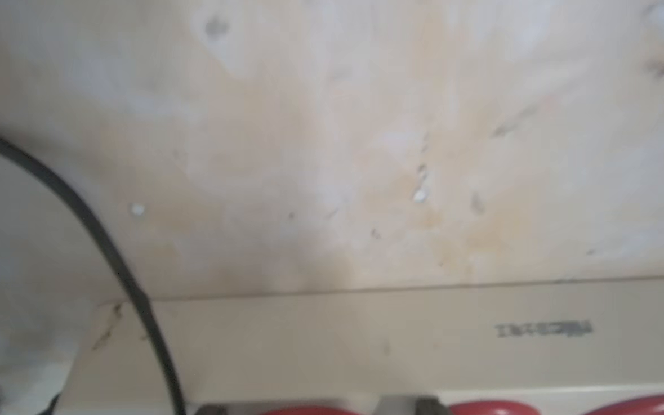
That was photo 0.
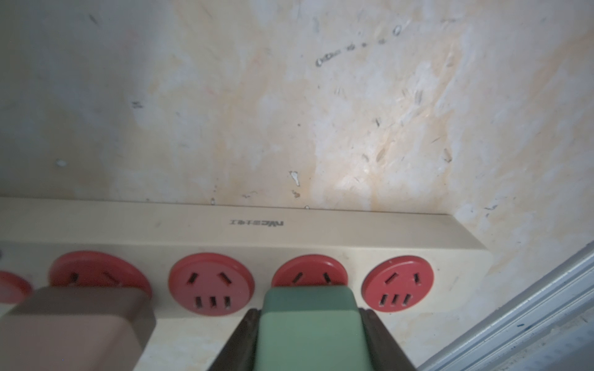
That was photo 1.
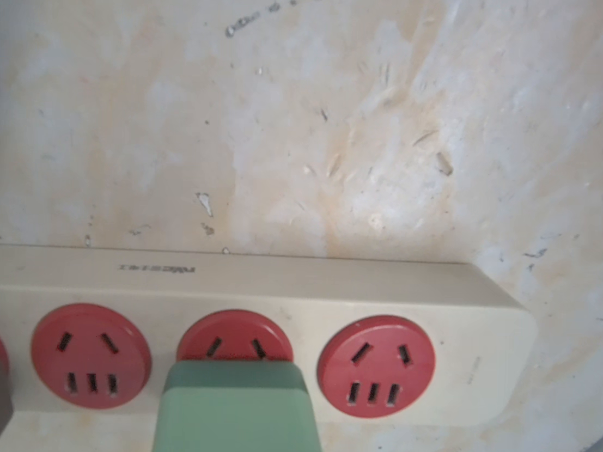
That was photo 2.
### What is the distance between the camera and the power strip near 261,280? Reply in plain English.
The range from the camera to the power strip near 261,280 is 113 mm.

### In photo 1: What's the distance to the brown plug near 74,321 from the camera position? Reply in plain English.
The brown plug near 74,321 is at a depth of 74 mm.

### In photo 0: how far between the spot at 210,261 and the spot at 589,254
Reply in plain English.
A string stretched from the spot at 210,261 to the spot at 589,254 would measure 100 mm.

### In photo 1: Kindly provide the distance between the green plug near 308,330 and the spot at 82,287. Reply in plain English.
Between the green plug near 308,330 and the spot at 82,287, the distance is 93 mm.

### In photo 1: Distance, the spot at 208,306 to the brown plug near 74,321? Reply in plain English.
The 3D distance between the spot at 208,306 and the brown plug near 74,321 comes to 44 mm.

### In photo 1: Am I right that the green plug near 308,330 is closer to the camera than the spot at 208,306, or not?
yes

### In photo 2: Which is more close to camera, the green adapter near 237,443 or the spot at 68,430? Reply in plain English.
Between the green adapter near 237,443 and the spot at 68,430, the one more in the foreground is the green adapter near 237,443.

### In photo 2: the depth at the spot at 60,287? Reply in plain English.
As far as I can tell, the spot at 60,287 is 93 mm from the camera.

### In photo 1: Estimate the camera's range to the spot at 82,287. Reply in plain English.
As far as I can tell, the spot at 82,287 is 84 mm from the camera.

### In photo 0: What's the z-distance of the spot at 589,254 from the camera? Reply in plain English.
Along the camera's viewing axis, the spot at 589,254 is 105 mm out.

